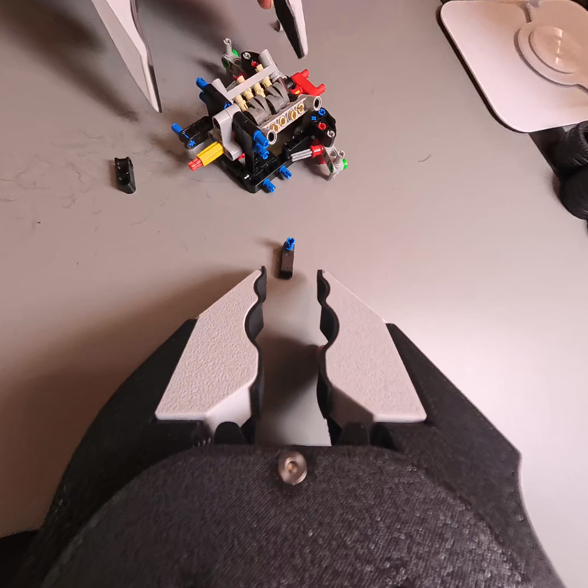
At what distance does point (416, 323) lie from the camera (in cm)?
17.0

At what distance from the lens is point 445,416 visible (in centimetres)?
6.3

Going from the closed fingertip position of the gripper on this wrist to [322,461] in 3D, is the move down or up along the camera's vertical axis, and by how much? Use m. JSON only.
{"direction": "down", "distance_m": 0.048}

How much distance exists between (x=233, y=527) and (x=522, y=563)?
4.8 centimetres

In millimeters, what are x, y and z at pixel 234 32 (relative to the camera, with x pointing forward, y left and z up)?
(206, 50, 219)

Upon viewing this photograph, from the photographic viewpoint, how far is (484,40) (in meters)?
0.254

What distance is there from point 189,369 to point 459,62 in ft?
1.191

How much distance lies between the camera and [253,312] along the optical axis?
0.100m

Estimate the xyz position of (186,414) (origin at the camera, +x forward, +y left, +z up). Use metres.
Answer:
(0.063, 0.027, -0.031)

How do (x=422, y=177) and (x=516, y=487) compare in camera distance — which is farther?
(x=422, y=177)

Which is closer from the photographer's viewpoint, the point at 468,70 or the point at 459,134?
the point at 459,134

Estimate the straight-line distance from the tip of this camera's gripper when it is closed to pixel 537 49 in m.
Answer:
0.357

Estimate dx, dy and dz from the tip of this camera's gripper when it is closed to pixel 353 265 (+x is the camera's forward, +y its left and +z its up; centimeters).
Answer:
(2.0, -4.1, 0.5)

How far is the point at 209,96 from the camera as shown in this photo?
0.143m

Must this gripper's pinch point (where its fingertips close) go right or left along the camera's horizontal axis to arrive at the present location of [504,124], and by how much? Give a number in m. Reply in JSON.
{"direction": "right", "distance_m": 0.200}

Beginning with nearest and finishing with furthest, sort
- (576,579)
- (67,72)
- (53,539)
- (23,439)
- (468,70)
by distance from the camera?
(53,539), (23,439), (576,579), (67,72), (468,70)

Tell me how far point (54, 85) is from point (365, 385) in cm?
26.7

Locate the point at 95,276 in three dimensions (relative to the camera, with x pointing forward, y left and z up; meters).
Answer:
(0.144, 0.116, 0.010)

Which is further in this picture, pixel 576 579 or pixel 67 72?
pixel 67 72

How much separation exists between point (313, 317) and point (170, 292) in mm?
89

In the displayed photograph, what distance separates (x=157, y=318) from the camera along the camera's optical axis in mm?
144

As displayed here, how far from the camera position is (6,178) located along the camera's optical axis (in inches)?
5.84

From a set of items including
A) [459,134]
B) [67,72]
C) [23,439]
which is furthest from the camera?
[459,134]

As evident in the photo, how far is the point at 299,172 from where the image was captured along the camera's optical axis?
18.4 cm

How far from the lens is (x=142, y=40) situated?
13.2 cm

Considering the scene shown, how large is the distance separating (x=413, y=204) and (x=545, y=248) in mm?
120

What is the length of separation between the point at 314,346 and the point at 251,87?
166 mm
